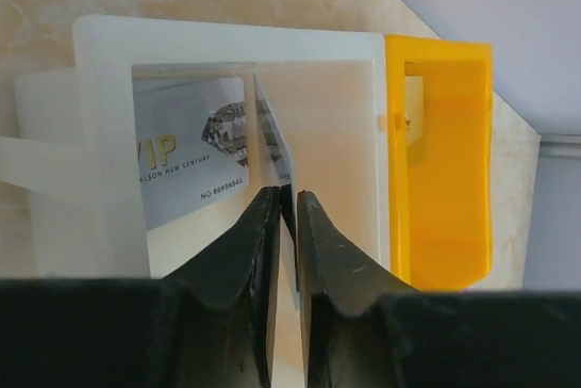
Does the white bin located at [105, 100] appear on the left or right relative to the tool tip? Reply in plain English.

In this image, the white bin located at [105, 100] sits on the gripper's left.

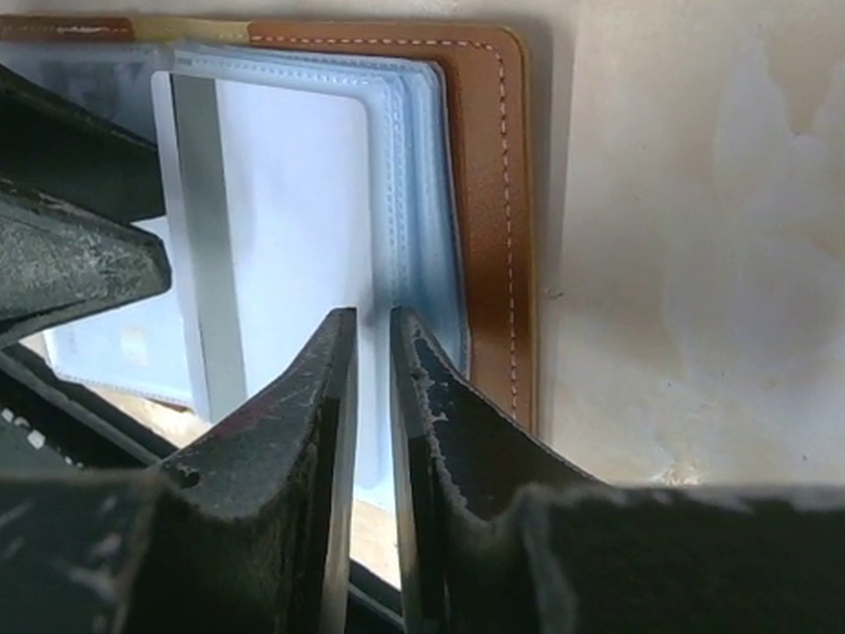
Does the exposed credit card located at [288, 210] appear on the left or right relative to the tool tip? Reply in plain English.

In this image, the exposed credit card located at [288, 210] sits on the gripper's left.

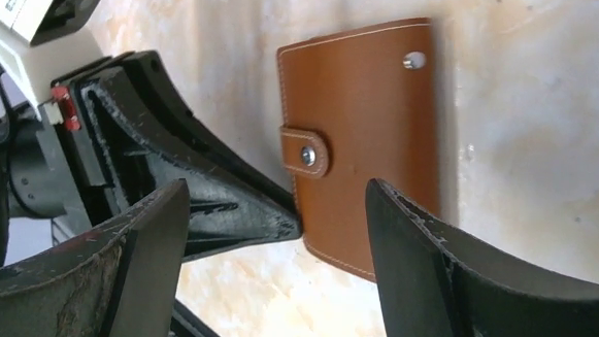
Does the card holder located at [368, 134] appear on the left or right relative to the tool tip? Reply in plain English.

In this image, the card holder located at [368, 134] sits on the gripper's right.

